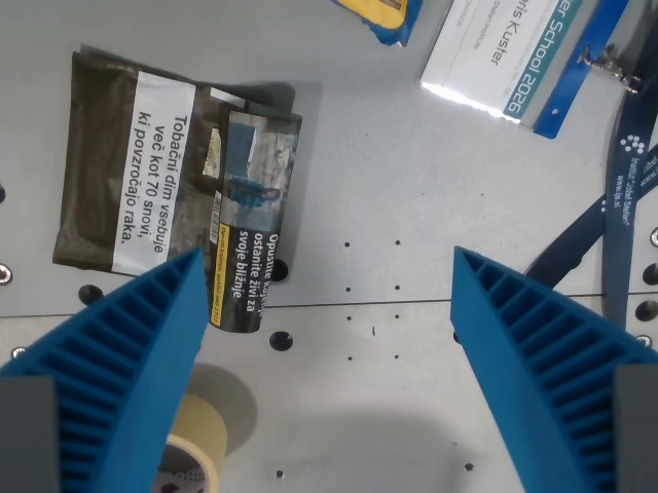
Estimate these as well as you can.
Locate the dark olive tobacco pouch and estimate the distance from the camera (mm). [123, 164], 412 mm
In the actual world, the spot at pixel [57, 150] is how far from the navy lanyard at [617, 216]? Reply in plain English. roughly 379 mm
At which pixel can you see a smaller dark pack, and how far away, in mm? [252, 221], 394 mm
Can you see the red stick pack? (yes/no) No.
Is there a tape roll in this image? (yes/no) Yes.
